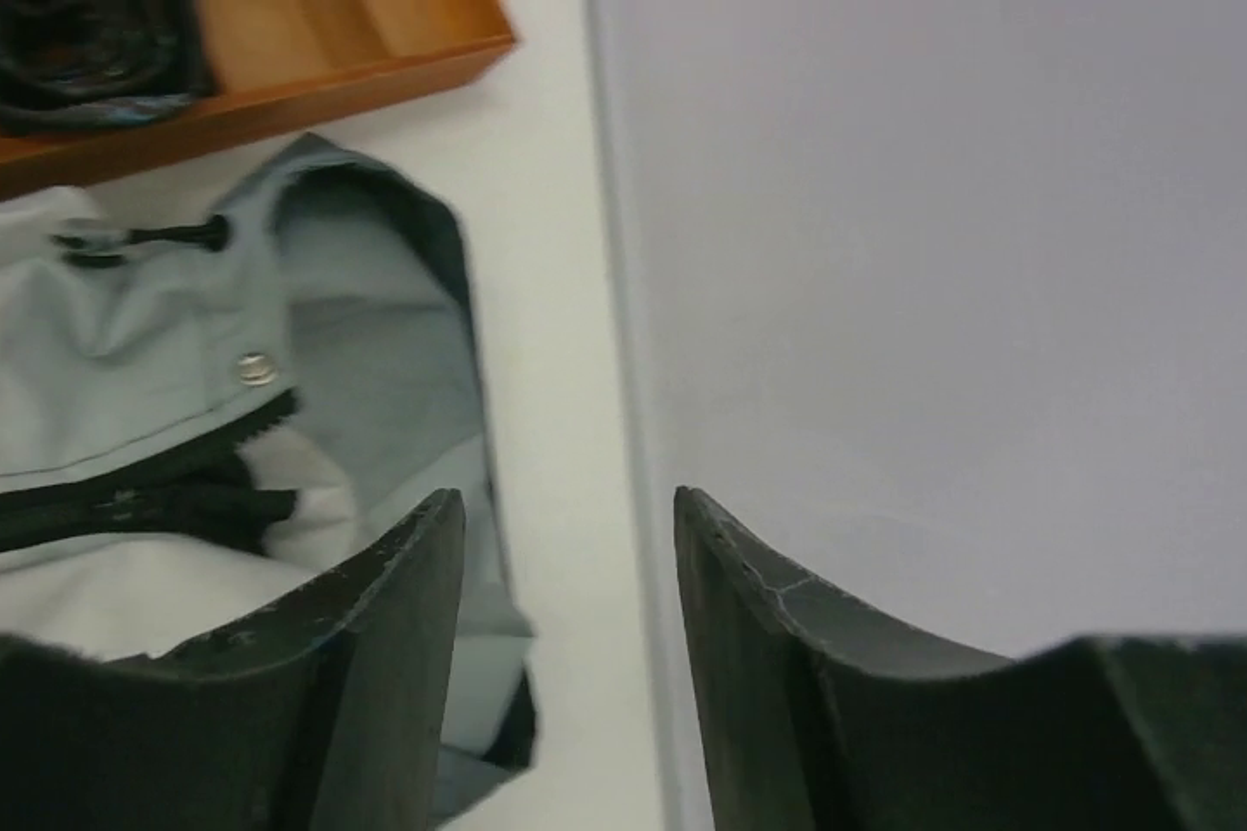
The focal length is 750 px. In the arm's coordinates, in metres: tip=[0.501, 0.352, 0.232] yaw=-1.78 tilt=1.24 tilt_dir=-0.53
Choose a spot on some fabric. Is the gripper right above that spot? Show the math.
Fabric: at (42, 371)
Going straight down, the gripper lands at: (298, 536)
Offset right in the picture ≈ -0.078 m
Offset up in the picture ≈ 0.039 m
Picture right, in the arm's axes = (cos(yaw), sin(yaw)) = (cos(-1.78), sin(-1.78)) = (-0.208, -0.978)
Picture up, in the arm's axes = (-sin(yaw), cos(yaw)) = (0.978, -0.208)
Move = offset right · picture right + offset up · picture up = -0.078 · (-0.208, -0.978) + 0.039 · (0.978, -0.208) = (0.054, 0.068) m
Target = tip + move = (0.501, 0.352) + (0.054, 0.068) = (0.555, 0.420) m
Distance to move = √(0.054² + 0.068²) = 0.087 m
Lined up (within 0.02 m)? 0.087 ≥ 0.02, so no
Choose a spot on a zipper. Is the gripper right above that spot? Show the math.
Zipper: at (144, 497)
Going straight down, the gripper lands at: (298, 536)
Offset right in the picture ≈ -0.049 m
Offset up in the picture ≈ 0.008 m
Picture right, in the arm's axes = (cos(yaw), sin(yaw)) = (cos(-1.78), sin(-1.78)) = (-0.208, -0.978)
Picture up, in the arm's axes = (-sin(yaw), cos(yaw)) = (0.978, -0.208)
Move = offset right · picture right + offset up · picture up = -0.049 · (-0.208, -0.978) + 0.008 · (0.978, -0.208) = (0.018, 0.046) m
Target = tip + move = (0.501, 0.352) + (0.018, 0.046) = (0.519, 0.398) m
Distance to move = √(0.018² + 0.046²) = 0.049 m
Lined up (within 0.02 m)? 0.049 ≥ 0.02, so no
